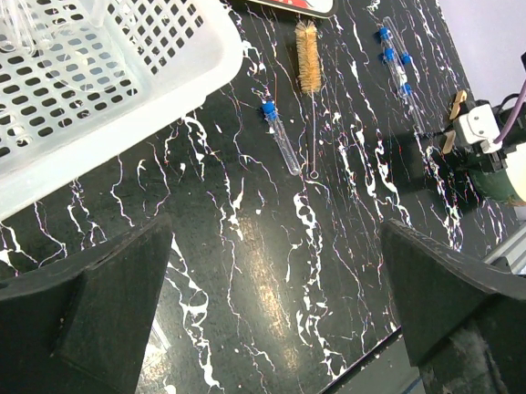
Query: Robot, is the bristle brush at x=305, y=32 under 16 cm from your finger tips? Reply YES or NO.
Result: NO
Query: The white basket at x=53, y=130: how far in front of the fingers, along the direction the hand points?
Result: approx. 12.1 cm
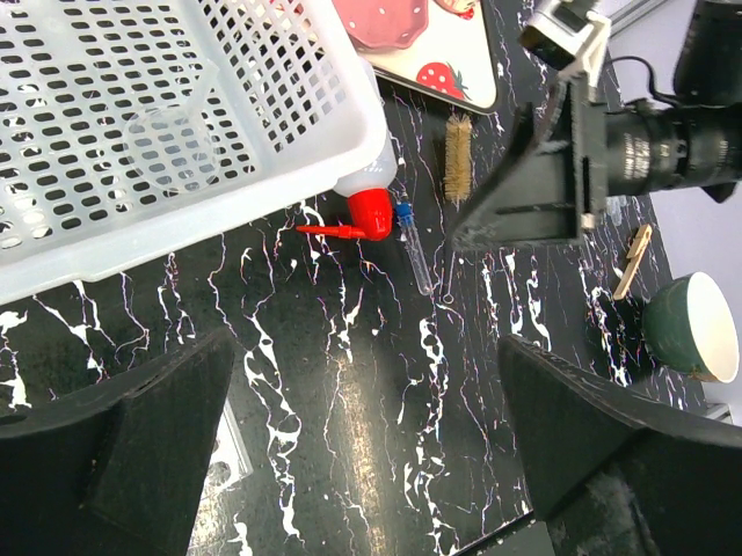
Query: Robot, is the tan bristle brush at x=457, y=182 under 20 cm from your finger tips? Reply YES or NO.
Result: NO
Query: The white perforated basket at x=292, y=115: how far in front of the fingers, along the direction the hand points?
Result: approx. 22.4 cm
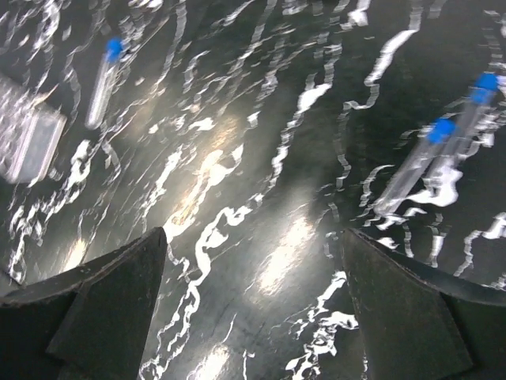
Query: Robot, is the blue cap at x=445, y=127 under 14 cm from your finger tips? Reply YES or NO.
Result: NO
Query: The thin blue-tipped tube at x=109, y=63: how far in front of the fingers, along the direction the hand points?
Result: approx. 21.8 cm
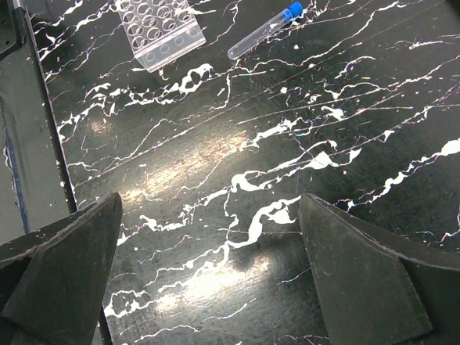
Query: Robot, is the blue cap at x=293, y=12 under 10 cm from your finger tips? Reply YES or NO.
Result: NO
